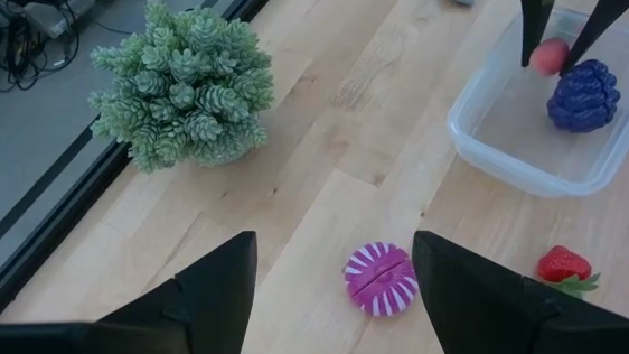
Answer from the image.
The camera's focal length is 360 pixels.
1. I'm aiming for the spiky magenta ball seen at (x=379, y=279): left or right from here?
right
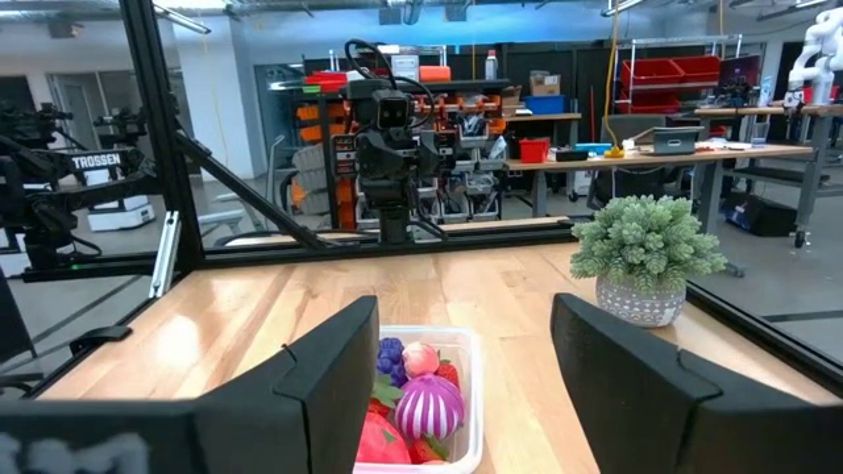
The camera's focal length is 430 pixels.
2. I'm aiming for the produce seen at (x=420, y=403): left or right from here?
left
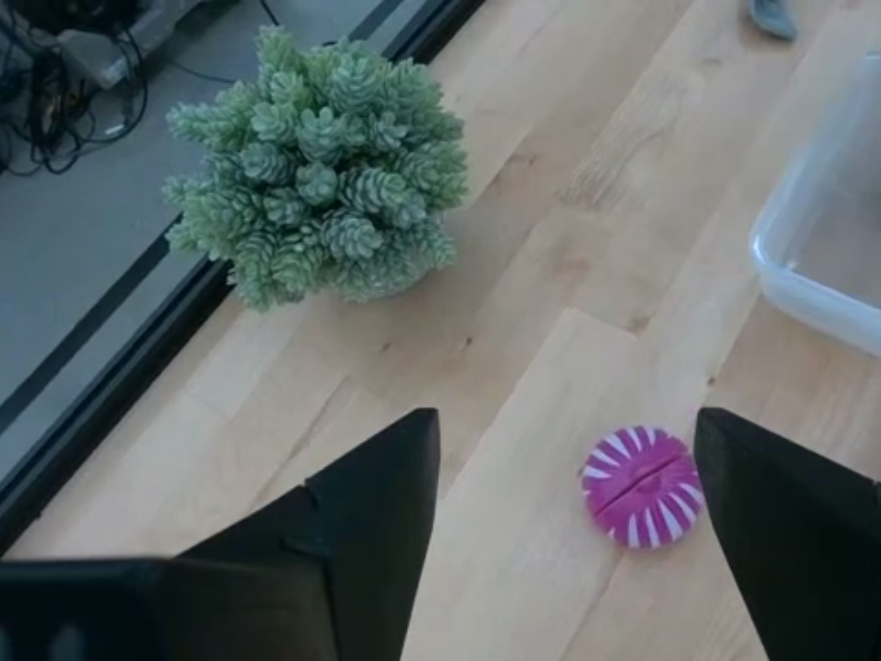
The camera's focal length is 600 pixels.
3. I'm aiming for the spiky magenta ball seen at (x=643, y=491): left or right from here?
right
